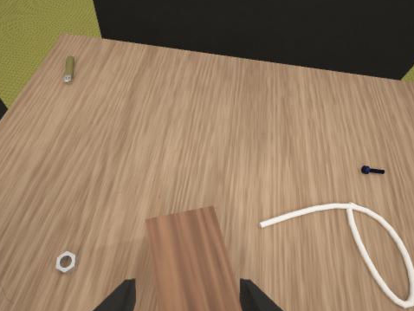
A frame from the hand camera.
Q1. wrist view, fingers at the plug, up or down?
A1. Up

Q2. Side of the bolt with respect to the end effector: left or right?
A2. Right

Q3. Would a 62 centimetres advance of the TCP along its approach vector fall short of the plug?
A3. No

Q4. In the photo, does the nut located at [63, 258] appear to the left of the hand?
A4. Yes

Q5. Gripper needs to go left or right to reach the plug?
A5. Left

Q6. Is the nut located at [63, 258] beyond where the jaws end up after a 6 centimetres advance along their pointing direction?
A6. Yes

